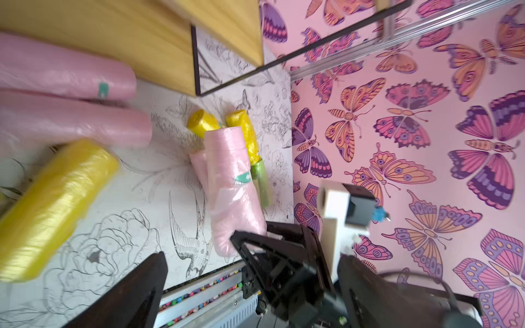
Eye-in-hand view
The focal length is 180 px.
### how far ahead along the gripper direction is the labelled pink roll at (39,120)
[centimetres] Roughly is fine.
12 cm

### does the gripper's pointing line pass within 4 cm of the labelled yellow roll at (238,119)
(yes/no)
no

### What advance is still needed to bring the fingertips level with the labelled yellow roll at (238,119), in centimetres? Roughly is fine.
39 cm

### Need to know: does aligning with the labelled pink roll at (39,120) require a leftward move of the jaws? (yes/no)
yes

